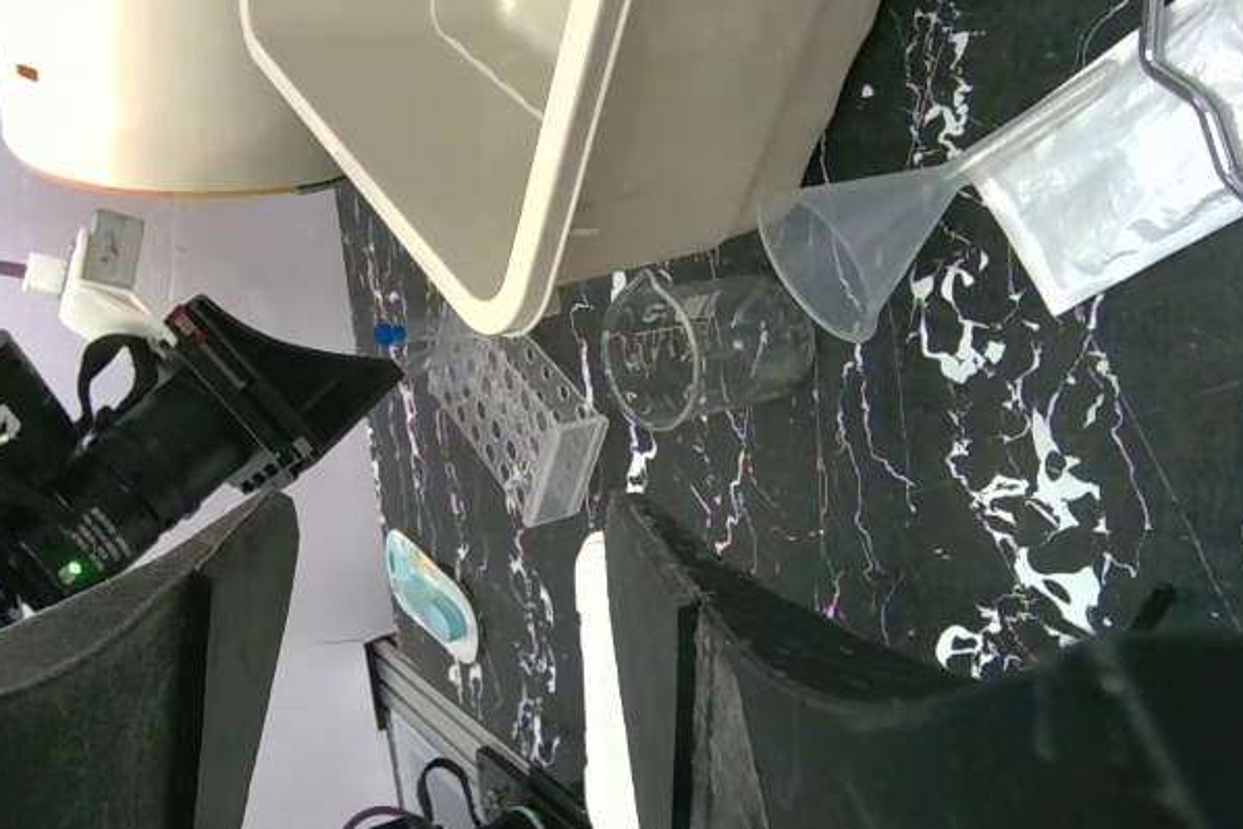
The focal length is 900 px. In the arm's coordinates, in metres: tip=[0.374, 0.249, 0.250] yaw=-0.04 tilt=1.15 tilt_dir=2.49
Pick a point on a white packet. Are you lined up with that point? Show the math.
White packet: at (1104, 196)
Where the gripper would land, going straight down: (1163, 342)
Gap right in the picture ≈ -0.022 m
Gap up in the picture ≈ 0.040 m
Picture right, in the arm's axes = (cos(yaw), sin(yaw)) = (cos(-0.04), sin(-0.04)) = (0.999, -0.040)
Picture up, in the arm's axes = (-sin(yaw), cos(yaw)) = (0.040, 0.999)
Move = gap right × picture right + gap up × picture up = -0.022 × (0.999, -0.040) + 0.040 × (0.040, 0.999) = (-0.020, 0.041) m
New position = tip + move = (0.374, 0.249) + (-0.020, 0.041) = (0.354, 0.290) m
Distance to move = √((-0.020)² + 0.041²) = 0.046 m
Lined up (within 0.02 m)? 0.046 ≥ 0.02, so no
